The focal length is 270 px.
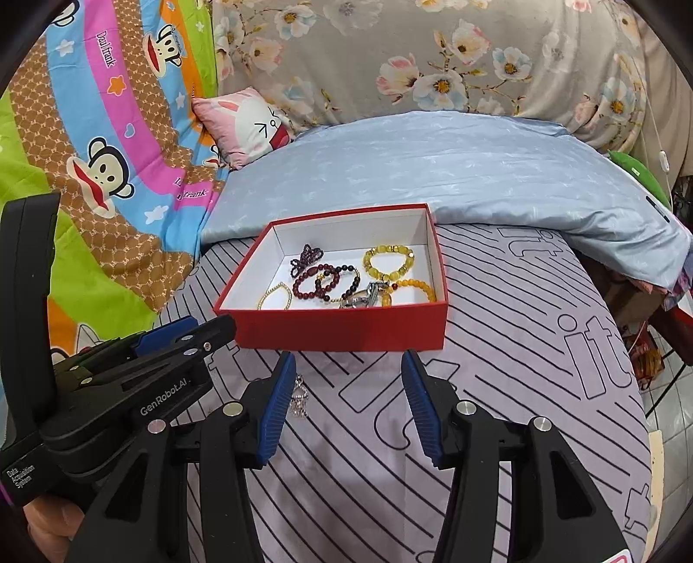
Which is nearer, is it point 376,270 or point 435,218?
point 376,270

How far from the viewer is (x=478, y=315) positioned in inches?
10.32

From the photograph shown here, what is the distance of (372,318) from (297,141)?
1.005 metres

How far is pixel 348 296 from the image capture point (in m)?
0.322

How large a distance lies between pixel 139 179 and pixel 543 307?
832 mm

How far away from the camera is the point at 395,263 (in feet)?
1.153

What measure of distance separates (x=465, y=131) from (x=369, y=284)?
750mm

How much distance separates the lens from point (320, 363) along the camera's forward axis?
0.262 metres

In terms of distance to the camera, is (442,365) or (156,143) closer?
(442,365)

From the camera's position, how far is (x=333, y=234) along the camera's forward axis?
1.253 ft

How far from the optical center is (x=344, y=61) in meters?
0.766

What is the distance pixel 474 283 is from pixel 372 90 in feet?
3.234

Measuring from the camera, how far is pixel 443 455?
6.2 centimetres

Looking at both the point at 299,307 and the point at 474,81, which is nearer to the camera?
the point at 299,307

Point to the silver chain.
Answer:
(300, 401)

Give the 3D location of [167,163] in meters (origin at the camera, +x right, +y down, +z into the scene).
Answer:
(-0.520, -0.369, 0.580)

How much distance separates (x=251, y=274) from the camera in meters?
0.330

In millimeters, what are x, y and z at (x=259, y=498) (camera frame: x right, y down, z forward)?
(-75, 176, 169)
